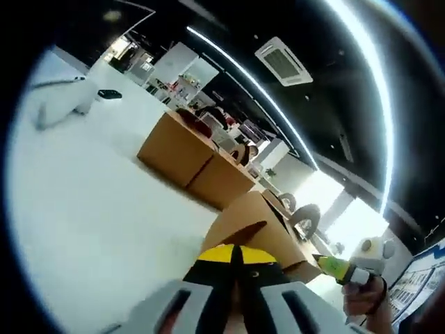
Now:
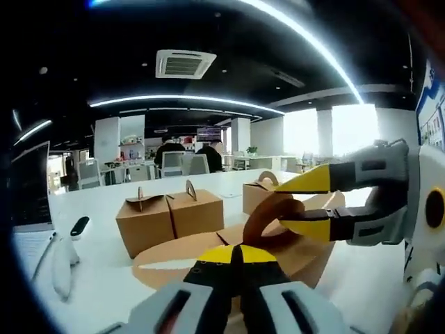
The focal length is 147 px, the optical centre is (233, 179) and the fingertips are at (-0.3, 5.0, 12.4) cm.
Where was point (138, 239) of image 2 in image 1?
[162, 150]
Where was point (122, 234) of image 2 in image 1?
[153, 133]
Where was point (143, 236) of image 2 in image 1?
[170, 151]
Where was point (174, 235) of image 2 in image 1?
[191, 179]
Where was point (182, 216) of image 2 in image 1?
[217, 165]
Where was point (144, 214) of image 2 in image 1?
[193, 133]
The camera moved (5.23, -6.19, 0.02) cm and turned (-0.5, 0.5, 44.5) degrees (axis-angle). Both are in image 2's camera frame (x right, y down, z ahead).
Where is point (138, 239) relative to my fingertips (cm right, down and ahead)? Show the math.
Match in image 1: (162, 150)
Lens distortion: too large to triangulate
Depth by eye ≈ 19.5 cm
Right of the camera ≈ -16.0 cm
Down from the camera ≈ 10.1 cm
Offset = (right, down, depth) - fingertips = (-16.0, 10.1, 19.5) - (-0.3, 5.0, 12.4) = (-15.7, 5.1, 7.1) cm
Between the fingers? no
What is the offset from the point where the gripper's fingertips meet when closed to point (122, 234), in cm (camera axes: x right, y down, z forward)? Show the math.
Match in image 1: (153, 133)
Lens distortion: too large to triangulate
Depth by eye ≈ 17.8 cm
Right of the camera ≈ -18.2 cm
Down from the camera ≈ 9.0 cm
Offset = (right, down, depth) - fingertips = (-18.2, 9.0, 17.8) - (-0.3, 5.0, 12.4) = (-17.9, 4.0, 5.4) cm
Between the fingers? no
